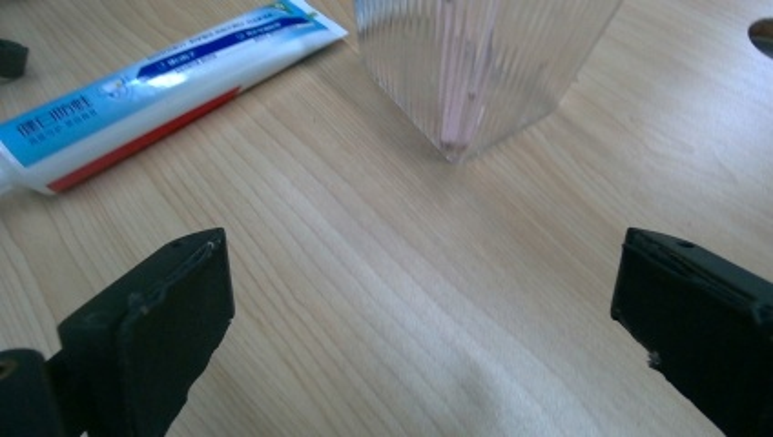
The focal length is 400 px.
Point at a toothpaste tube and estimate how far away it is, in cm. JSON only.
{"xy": [66, 141], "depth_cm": 18.9}
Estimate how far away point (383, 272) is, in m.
0.18
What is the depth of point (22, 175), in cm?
18.3
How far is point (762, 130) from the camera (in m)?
0.22
